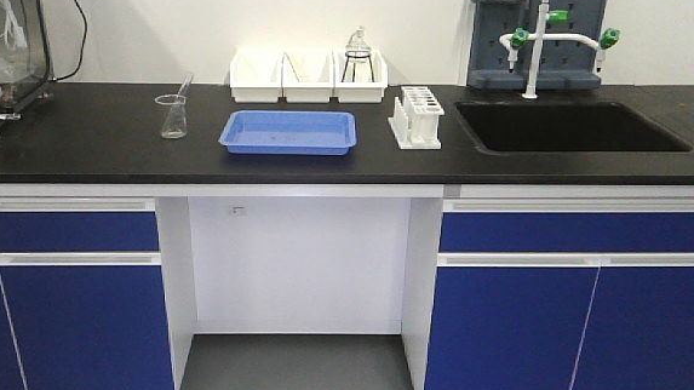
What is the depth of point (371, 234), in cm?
179.2
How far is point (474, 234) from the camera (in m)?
1.403
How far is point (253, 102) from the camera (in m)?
1.787
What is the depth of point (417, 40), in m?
1.921
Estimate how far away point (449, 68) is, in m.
1.944
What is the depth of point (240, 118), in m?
1.621
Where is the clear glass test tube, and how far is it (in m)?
(188, 74), 1.969 m
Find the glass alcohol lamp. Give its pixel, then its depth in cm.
(357, 51), 187.1 cm
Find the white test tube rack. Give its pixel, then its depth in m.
(414, 122), 1.473 m
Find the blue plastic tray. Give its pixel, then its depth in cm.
(275, 128), 162.4 cm
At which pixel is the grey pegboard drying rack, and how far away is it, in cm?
(500, 53), 189.8 cm
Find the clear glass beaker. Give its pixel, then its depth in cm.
(172, 113), 149.7 cm
